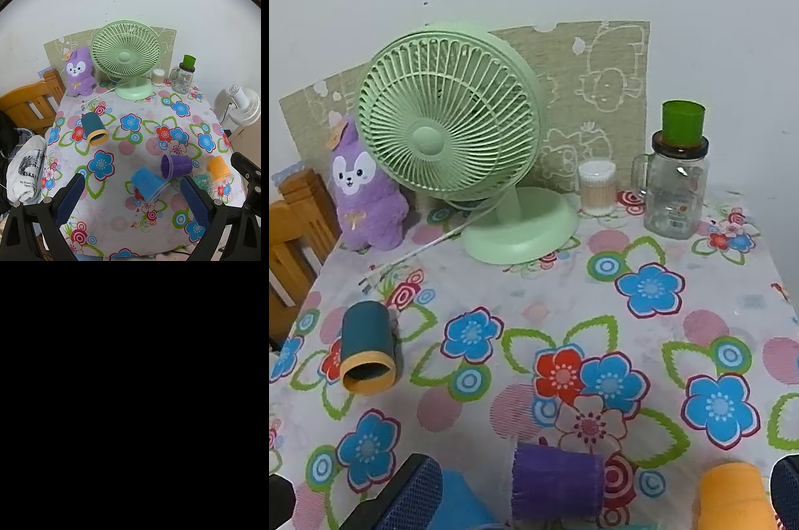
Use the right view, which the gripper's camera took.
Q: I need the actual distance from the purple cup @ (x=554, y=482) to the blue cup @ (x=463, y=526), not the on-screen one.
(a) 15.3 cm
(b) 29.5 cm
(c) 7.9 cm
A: c
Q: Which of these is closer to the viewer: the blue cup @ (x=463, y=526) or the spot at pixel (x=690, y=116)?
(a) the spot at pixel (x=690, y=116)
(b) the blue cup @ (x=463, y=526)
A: b
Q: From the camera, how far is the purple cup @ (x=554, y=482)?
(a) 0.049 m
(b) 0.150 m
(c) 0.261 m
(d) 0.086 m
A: c
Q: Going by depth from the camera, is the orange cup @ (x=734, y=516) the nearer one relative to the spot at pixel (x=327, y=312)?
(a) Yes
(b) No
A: a
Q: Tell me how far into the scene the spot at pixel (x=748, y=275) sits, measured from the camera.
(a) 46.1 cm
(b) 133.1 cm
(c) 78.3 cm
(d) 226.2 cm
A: a
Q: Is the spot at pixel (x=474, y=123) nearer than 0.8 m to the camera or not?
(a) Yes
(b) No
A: a
